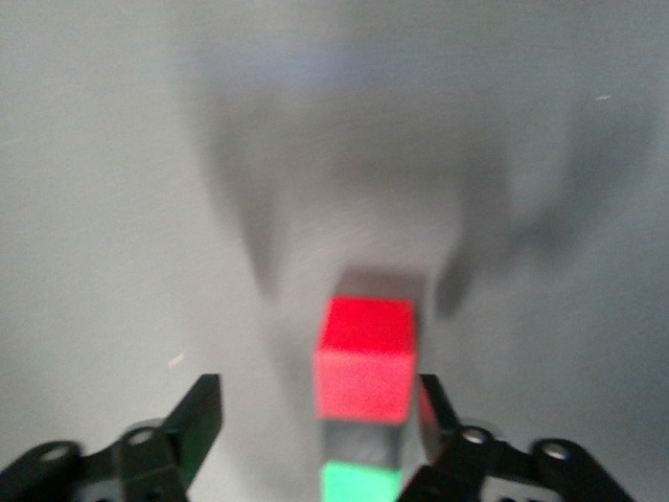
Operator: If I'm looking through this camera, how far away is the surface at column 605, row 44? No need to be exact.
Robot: approx. 12 centimetres
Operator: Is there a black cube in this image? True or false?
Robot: true
